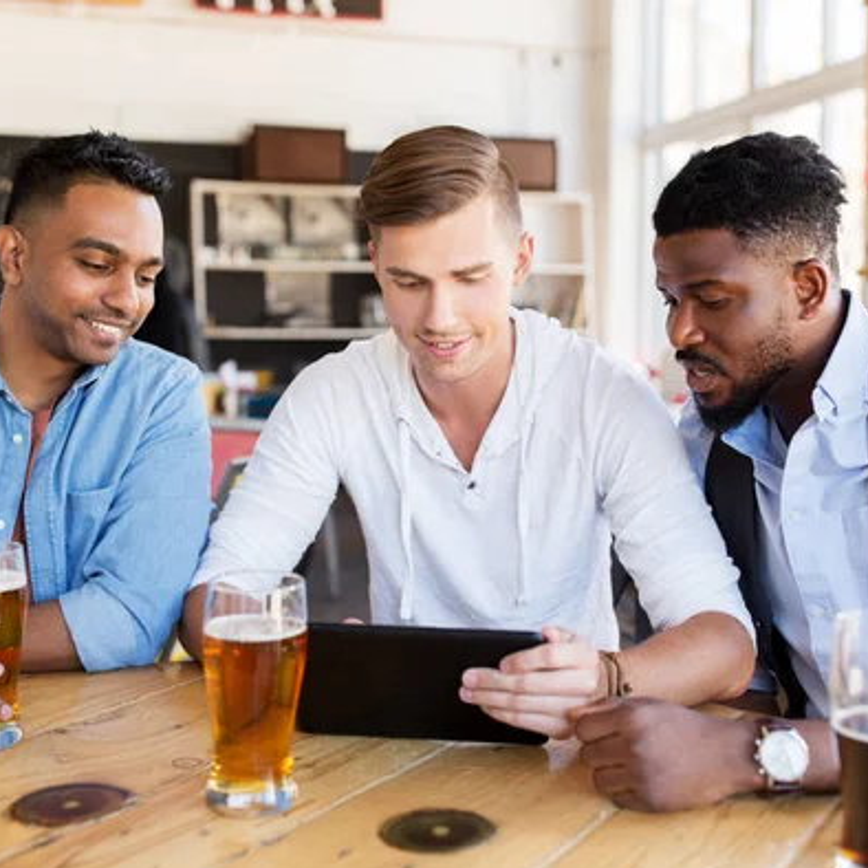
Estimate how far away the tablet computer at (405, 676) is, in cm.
124.9
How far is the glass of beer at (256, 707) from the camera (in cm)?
107.2
